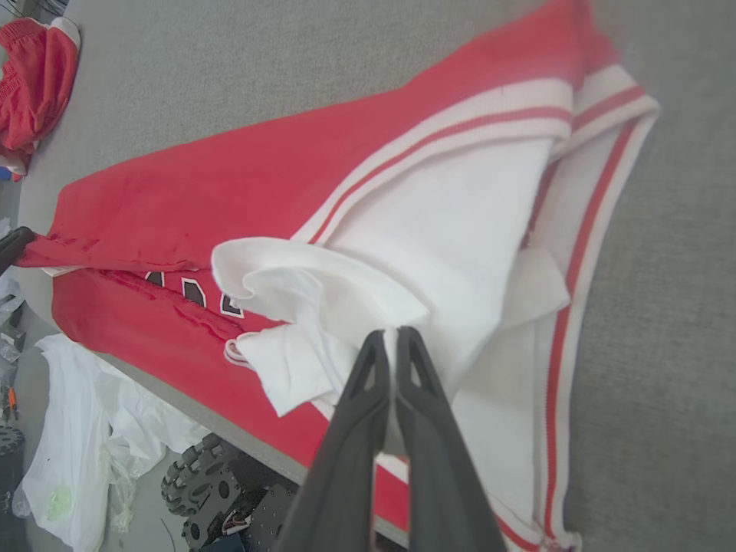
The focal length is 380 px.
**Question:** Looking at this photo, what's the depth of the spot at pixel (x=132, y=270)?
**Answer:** The z-distance from the camera to the spot at pixel (x=132, y=270) is 26.9 centimetres.

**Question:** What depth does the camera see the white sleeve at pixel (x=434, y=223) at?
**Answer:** Relative to the camera, the white sleeve at pixel (x=434, y=223) sits at a depth of 11.9 centimetres.

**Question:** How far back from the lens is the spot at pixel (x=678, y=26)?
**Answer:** From the lens, the spot at pixel (x=678, y=26) is about 10.4 centimetres away.

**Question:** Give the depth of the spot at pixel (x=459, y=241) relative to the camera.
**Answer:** The spot at pixel (x=459, y=241) has a depth from the camera of 11.4 centimetres.

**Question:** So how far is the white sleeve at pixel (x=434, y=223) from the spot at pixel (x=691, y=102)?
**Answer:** distance from the white sleeve at pixel (x=434, y=223) to the spot at pixel (x=691, y=102) is roughly 8.1 centimetres

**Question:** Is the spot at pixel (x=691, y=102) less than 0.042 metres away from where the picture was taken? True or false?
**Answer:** False.

